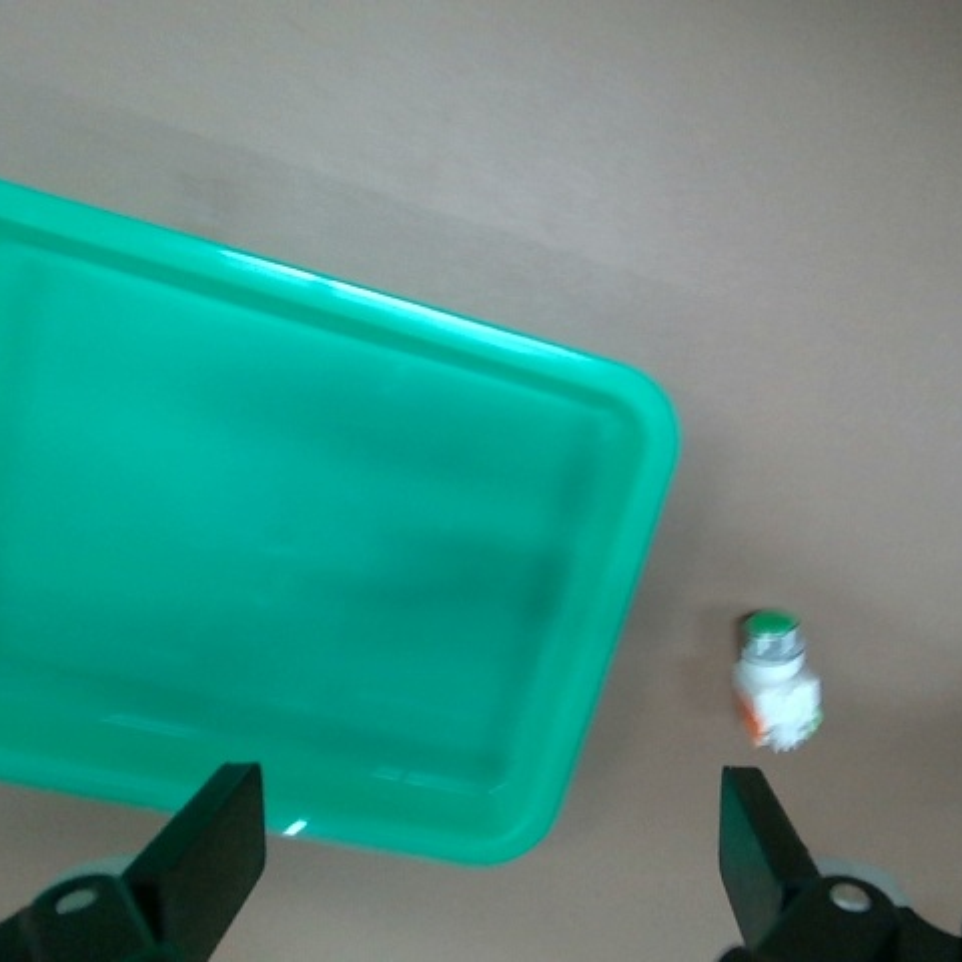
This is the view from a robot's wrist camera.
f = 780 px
Measured sideways from the fingers, the position of the green tray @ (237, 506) is 13.6cm left.
In my own camera frame, to point at the green tray I have to go up.
For the fingertips to be even with the green tray, the arm must advance 20.9cm.
